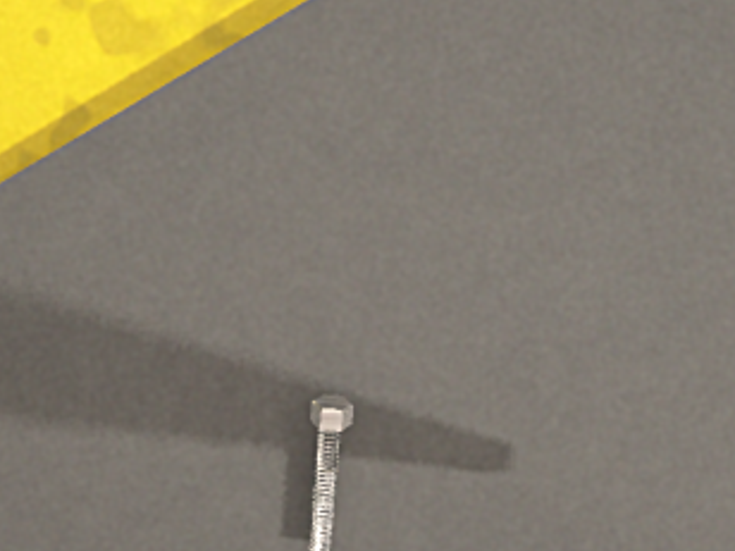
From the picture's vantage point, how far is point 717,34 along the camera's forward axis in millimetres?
93

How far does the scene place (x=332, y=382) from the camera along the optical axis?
106 millimetres

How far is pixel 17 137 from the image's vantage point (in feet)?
0.325

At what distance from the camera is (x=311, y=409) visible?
0.344 ft

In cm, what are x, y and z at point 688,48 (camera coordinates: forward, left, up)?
(9.4, -3.4, 2.4)

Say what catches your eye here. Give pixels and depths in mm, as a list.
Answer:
- bolt (328,463): 106 mm

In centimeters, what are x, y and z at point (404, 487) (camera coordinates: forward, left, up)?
(11.1, -0.5, -2.9)

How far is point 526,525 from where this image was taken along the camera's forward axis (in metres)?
0.113

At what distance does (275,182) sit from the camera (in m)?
0.098

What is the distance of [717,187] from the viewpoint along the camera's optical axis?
0.323 ft

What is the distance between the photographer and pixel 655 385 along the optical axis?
0.106m
